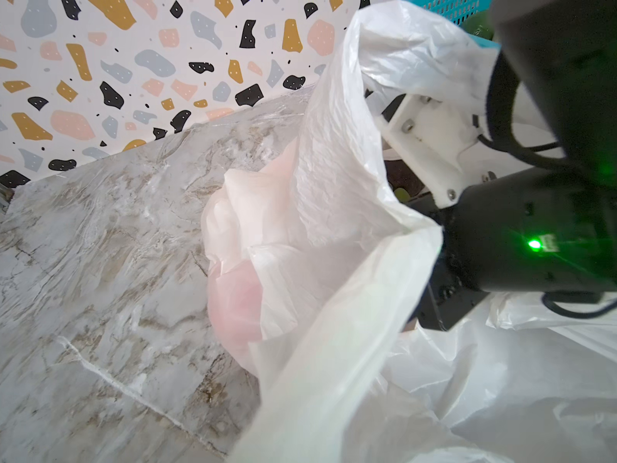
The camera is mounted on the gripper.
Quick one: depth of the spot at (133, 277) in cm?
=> 32.6 cm
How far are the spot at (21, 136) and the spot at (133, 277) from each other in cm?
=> 37.4 cm
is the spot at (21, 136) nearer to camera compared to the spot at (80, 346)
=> No
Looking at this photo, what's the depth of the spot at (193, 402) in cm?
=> 23.8 cm
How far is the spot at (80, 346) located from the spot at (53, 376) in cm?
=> 3.5 cm
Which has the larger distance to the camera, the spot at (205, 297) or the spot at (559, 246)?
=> The spot at (205, 297)
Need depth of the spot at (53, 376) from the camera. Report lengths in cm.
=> 26.3 cm
